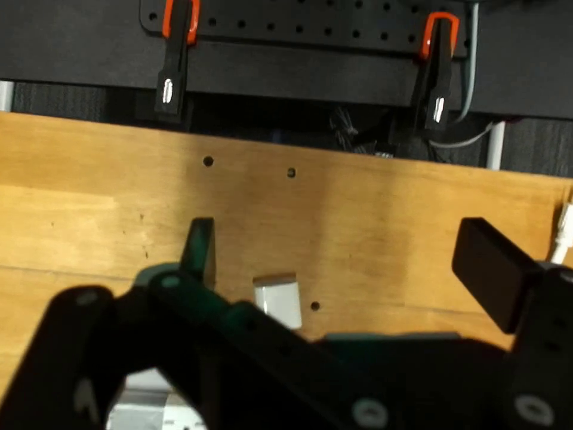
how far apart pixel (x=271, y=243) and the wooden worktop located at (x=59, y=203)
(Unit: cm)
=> 20.6 cm
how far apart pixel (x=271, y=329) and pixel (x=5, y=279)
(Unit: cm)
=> 41.9 cm
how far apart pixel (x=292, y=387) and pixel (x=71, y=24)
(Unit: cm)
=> 41.9 cm
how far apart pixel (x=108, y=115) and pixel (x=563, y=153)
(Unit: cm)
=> 118.9 cm
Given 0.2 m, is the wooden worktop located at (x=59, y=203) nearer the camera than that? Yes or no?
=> no
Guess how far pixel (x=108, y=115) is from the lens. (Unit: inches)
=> 44.8 in
